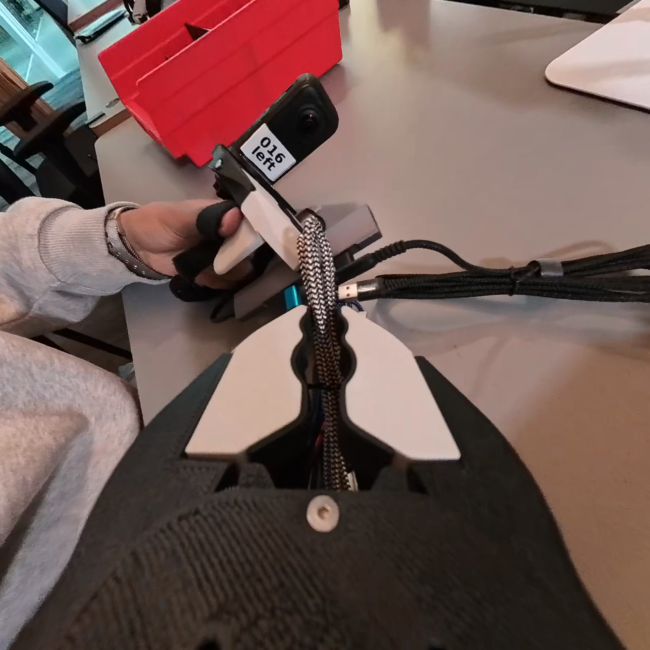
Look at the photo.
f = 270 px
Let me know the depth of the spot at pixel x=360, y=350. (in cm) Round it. Approximately 10 cm.
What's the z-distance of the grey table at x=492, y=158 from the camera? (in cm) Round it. Roughly 24 cm from the viewpoint.
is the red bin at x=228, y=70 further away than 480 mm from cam No.
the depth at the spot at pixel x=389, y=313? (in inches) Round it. About 8 in.
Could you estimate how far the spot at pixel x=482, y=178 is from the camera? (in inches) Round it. The camera is 9 in from the spot at pixel x=482, y=178.
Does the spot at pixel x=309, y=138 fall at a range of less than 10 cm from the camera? No.
